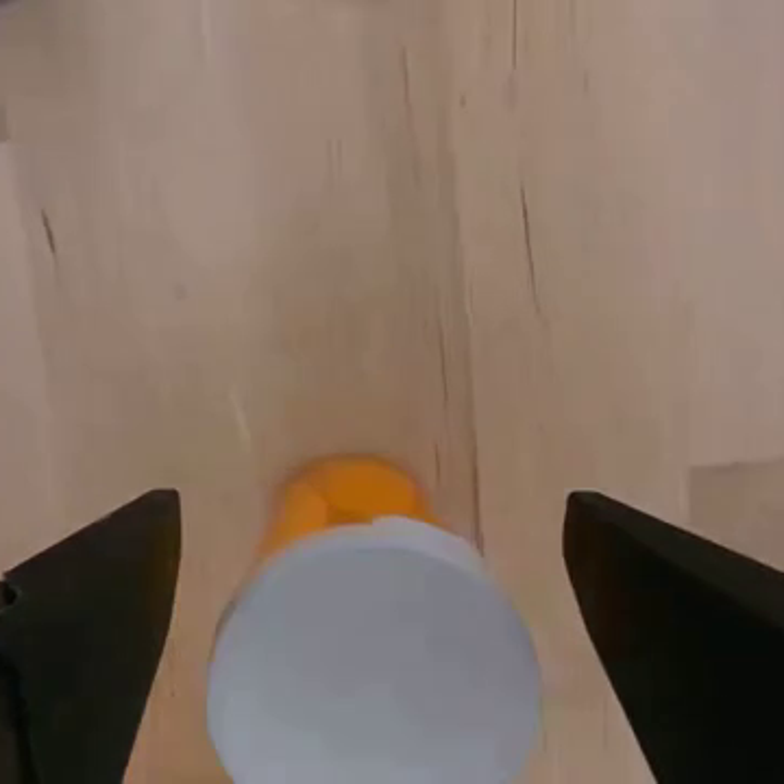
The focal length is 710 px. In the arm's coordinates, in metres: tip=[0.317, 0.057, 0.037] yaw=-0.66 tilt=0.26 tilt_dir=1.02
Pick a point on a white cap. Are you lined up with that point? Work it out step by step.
White cap: pixel (371, 647)
Spot straight below the gripper: (383, 515)
Offset right in the picture ≈ -0.003 m
Offset up in the picture ≈ -0.012 m
Picture right, in the arm's axes = (cos(yaw), sin(yaw)) = (cos(-0.66), sin(-0.66)) = (0.790, -0.613)
Picture up, in the arm's axes = (-sin(yaw), cos(yaw)) = (0.613, 0.790)
Move = offset right × picture right + offset up × picture up = -0.003 × (0.790, -0.613) + (-0.012) × (0.613, 0.790) = (-0.010, -0.008) m
Target = tip + move = (0.317, 0.057) + (-0.010, -0.008) = (0.307, 0.049) m
Length of the move = √((-0.010)² + (-0.008)²) = 0.013 m
Lined up (within 0.02 m)? 0.013 < 0.02, so yes
